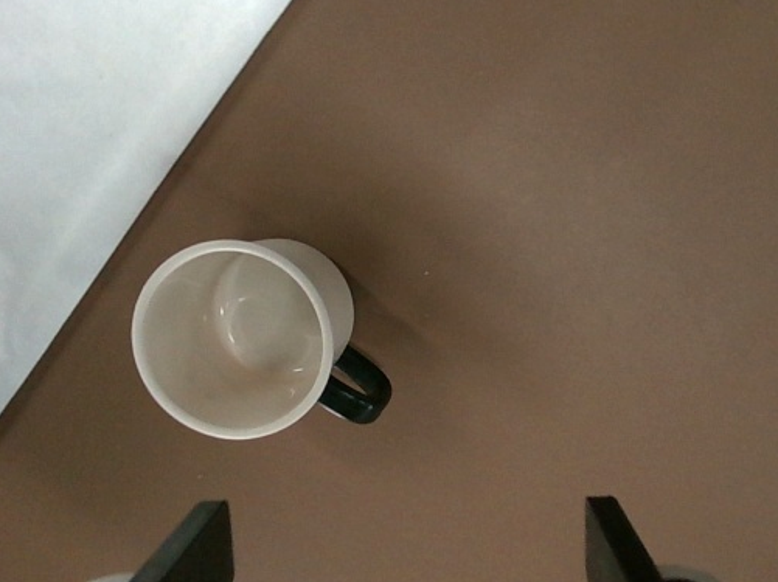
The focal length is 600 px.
> Of the mug or the black handle, which one would someone be wrong to call the one on the left in this photo?
the black handle
> If the picture were mirrored horizontally, on which side of the black handle would the mug show up, right or left?
right
